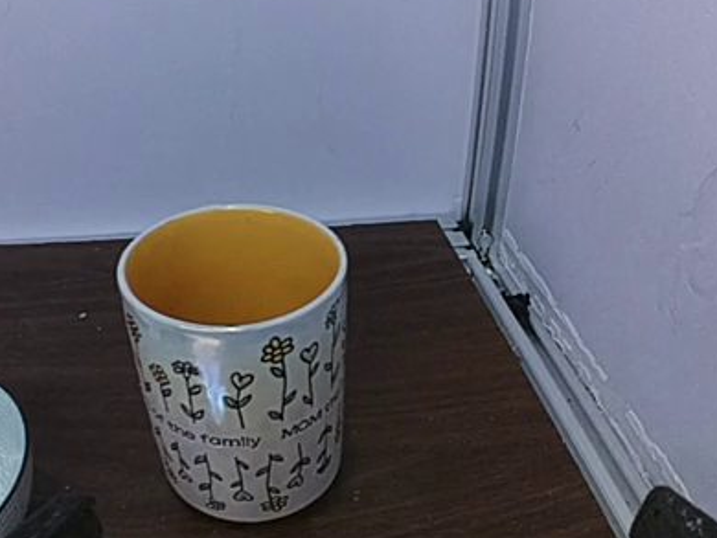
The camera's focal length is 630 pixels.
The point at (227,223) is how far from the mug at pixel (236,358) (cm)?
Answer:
Looks like 8.0 cm.
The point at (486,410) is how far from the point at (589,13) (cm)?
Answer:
Looks like 25.3 cm.
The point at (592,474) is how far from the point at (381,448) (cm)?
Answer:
Looks like 11.1 cm.
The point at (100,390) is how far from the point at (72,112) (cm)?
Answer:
Looks like 22.6 cm.
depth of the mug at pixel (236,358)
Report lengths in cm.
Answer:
About 20.6 cm from the camera.
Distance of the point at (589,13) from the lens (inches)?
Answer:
14.1 in, roughly.
